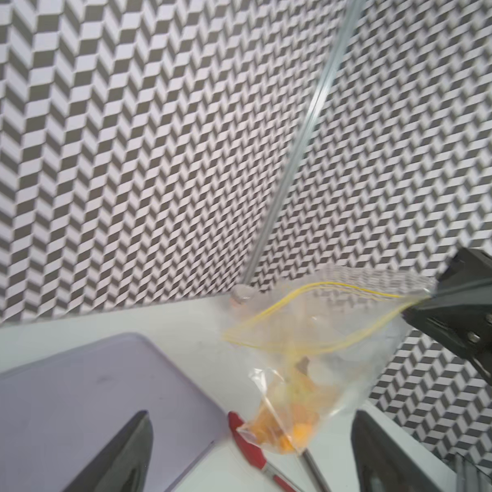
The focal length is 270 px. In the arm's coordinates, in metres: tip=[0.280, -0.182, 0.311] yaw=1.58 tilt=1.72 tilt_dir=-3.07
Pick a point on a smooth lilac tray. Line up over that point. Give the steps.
Smooth lilac tray: pixel (11, 433)
Where the gripper would land: below the image
Error right in the image ≈ -0.170 m
Error up in the image ≈ 0.179 m
Image right, in the arm's axes = (cos(yaw), sin(yaw)) = (cos(1.58), sin(1.58)) = (-0.009, 1.000)
Image up, in the arm's axes = (-sin(yaw), cos(yaw)) = (-1.000, -0.009)
Move = error right × image right + error up × image up = -0.170 × (-0.009, 1.000) + 0.179 × (-1.000, -0.009) = (-0.177, -0.172) m
Target = tip + move = (0.280, -0.182) + (-0.177, -0.172) = (0.103, -0.354) m
Distance to move = √((-0.177)² + (-0.172)²) = 0.247 m
Lined up before moving (within 0.02 m)? 0.247 ≥ 0.02, so no
